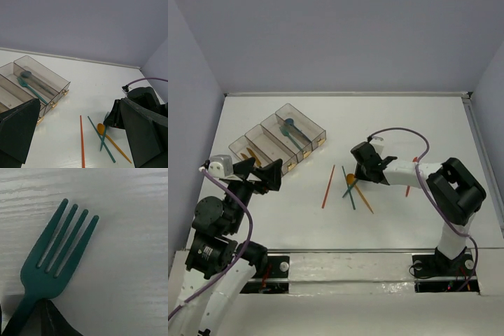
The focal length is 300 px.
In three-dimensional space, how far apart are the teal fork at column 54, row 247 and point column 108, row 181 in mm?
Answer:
38 mm
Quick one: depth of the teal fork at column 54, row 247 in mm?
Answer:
141 mm
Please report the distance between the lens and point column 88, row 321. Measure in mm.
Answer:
148 mm
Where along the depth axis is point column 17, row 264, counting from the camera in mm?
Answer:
146 mm
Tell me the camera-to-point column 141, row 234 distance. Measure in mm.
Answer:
141 mm
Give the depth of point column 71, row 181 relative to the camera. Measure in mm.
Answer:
139 mm
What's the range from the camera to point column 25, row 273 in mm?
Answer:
141 mm
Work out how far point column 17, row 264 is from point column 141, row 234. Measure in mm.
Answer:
60 mm
